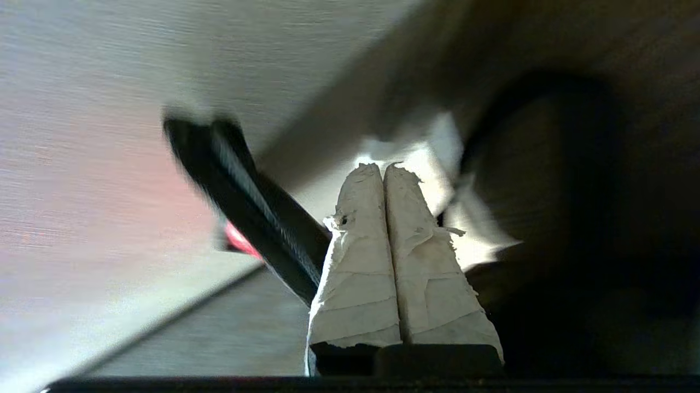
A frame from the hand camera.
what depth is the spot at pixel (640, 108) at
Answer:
about 6.5 inches
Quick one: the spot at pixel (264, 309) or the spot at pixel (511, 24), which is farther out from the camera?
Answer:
the spot at pixel (264, 309)
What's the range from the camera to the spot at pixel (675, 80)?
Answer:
about 5.9 inches
